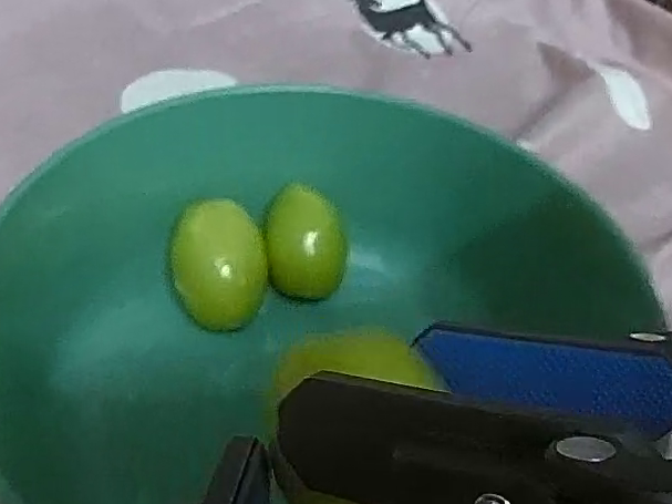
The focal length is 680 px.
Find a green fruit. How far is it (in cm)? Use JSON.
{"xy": [216, 258], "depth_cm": 24.6}
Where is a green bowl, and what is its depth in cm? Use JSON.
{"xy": [100, 409], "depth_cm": 22.0}
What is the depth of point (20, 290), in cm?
19.2
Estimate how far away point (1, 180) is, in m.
0.300
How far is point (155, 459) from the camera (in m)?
0.215
